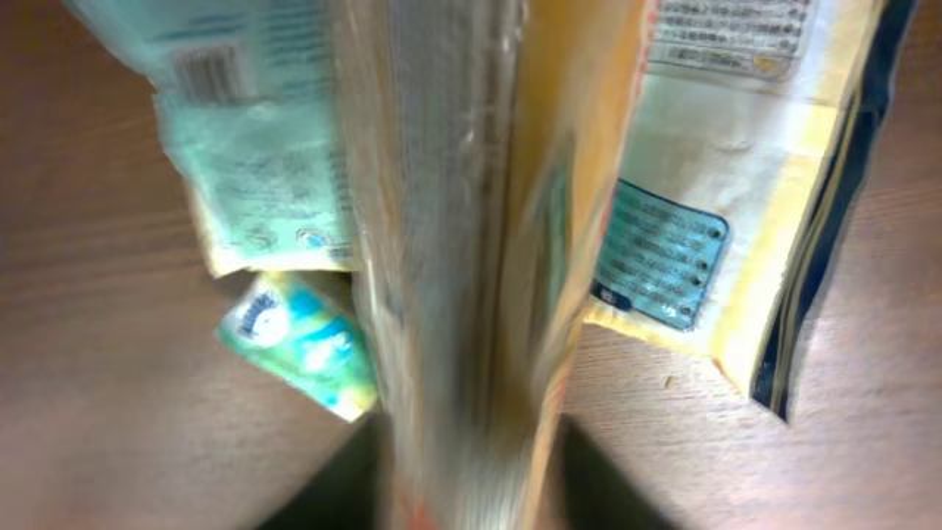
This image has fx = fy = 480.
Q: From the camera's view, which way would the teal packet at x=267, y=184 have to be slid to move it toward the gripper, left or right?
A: Right
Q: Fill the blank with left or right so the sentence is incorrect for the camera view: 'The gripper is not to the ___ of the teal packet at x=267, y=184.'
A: Right
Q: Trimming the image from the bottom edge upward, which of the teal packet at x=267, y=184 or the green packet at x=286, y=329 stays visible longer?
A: The teal packet
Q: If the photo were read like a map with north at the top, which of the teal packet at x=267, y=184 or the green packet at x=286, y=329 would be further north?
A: The teal packet
